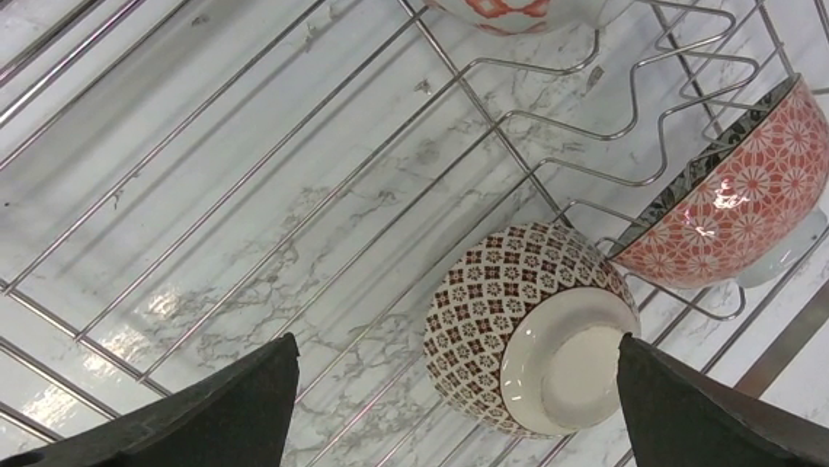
Would nudging the camera rightward bring the rack located at (x=34, y=77) closer to the middle of the view? no
Is the red-patterned bowl located at (x=748, y=218) farther from the left or right edge of the photo? left
If I add a logo on one half, which half makes it overlap the part of the rack located at (x=34, y=77), right or left? left
